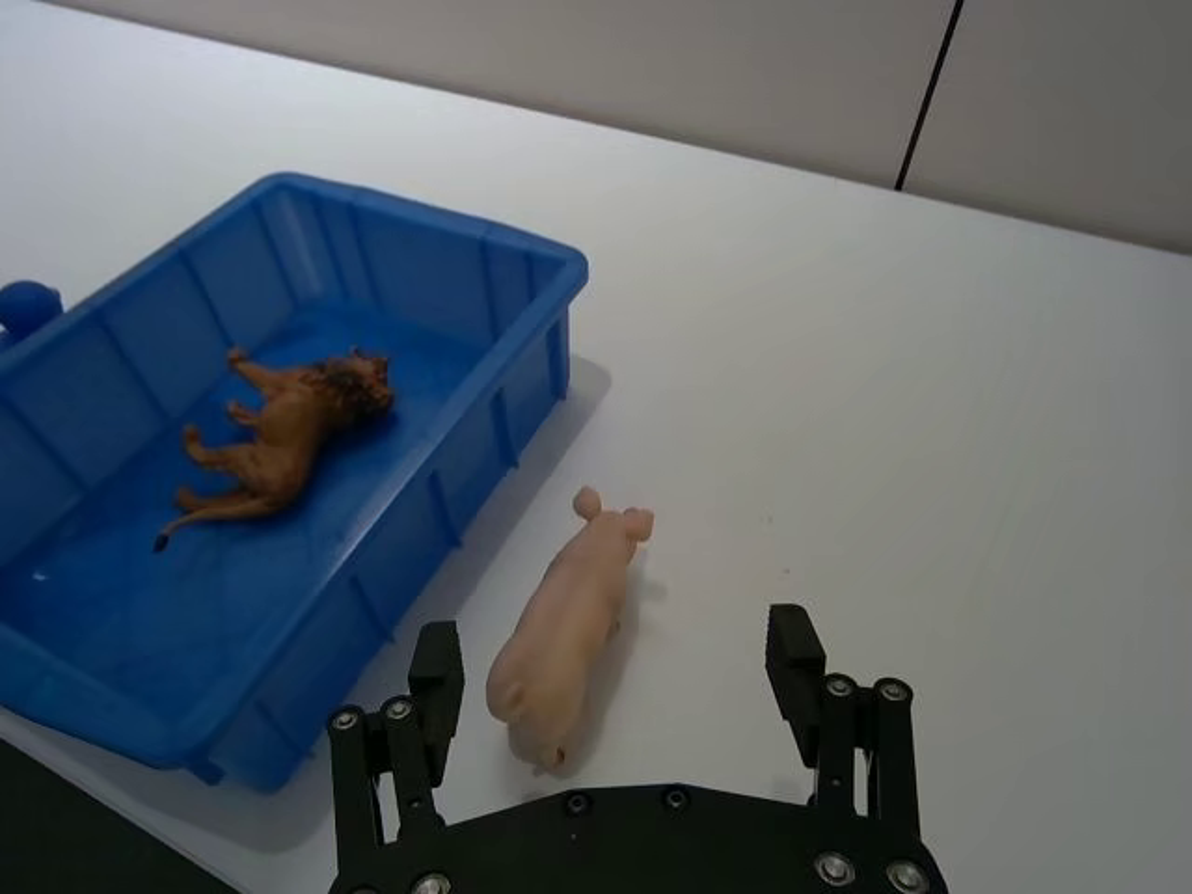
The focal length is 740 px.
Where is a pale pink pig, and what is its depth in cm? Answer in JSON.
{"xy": [559, 634], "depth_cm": 23.5}
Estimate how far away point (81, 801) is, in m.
0.25
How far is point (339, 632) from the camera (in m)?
0.25
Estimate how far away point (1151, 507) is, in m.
0.31
